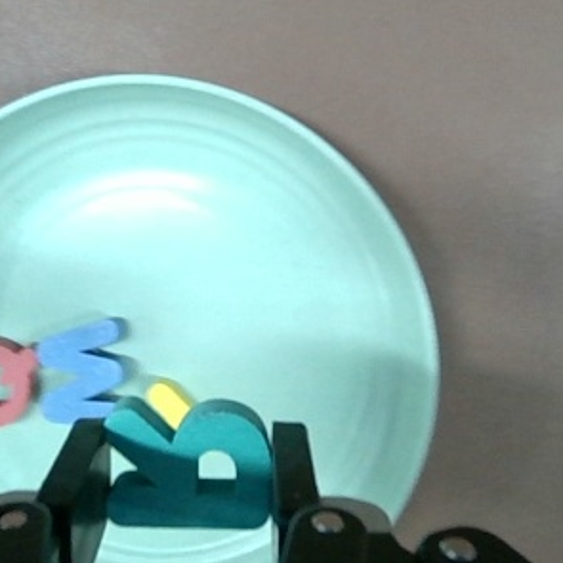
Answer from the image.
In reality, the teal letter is 1.1 in wide.
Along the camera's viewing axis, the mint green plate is 10.5 in out.
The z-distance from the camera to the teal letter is 5.6 in.
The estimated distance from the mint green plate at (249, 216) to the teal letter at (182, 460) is 5.2 in.
